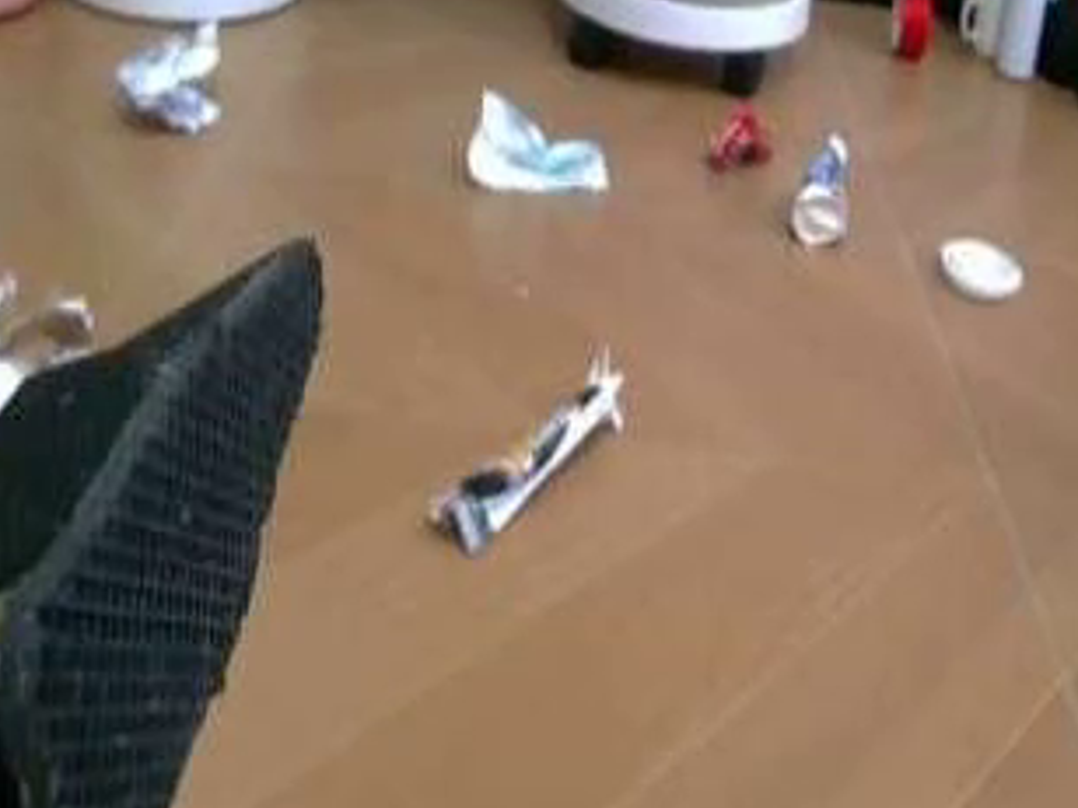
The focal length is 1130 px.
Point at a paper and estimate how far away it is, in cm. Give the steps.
Pixel: (512, 162)
Endpoints: (475, 134), (591, 192)
Span in pixels = √((591 − 475)² + (192 − 134)²) = 130 px
Real span ≈ 14.6 cm
Distance from the camera = focal length × real span ÷ span in pixels = 1130 × 14.6 ÷ 130 = 126.9 cm
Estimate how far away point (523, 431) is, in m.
0.970
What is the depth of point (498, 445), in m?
0.954
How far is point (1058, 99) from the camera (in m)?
1.837
